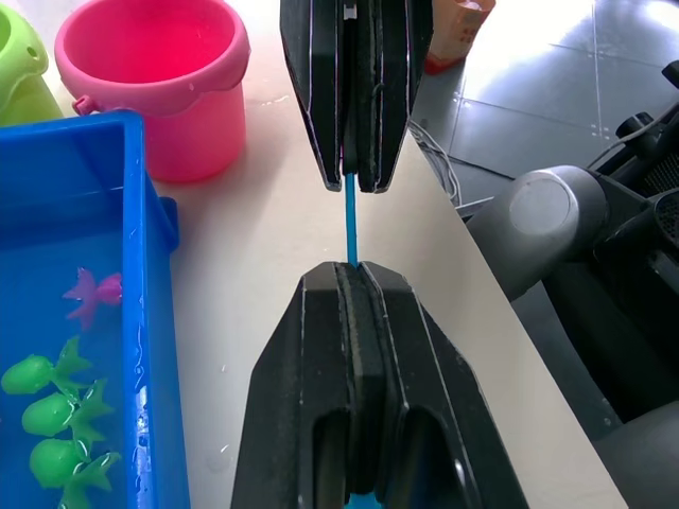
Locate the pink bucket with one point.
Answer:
[154,64]

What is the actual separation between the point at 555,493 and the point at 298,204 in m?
0.24

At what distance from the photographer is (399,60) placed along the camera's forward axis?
99mm

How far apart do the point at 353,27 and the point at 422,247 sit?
0.21m

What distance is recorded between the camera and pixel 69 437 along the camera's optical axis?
18.7 cm

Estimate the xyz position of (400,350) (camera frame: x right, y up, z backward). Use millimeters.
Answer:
(9, -14, -62)

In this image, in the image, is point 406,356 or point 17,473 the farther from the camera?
point 17,473

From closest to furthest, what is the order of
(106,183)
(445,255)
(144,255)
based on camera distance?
(144,255) < (106,183) < (445,255)

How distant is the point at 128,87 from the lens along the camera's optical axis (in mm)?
215

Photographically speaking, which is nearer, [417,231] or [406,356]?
[406,356]

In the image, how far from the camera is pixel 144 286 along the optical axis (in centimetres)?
16.6

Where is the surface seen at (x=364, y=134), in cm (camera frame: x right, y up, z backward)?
(0.7, 3.1, -10.3)

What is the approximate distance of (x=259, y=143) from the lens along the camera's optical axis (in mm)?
338

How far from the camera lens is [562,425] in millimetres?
235

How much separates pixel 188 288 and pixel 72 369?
7.7 centimetres

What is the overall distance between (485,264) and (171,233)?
8.30 inches

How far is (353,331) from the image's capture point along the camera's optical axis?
0.213 ft

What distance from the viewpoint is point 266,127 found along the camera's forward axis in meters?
0.35
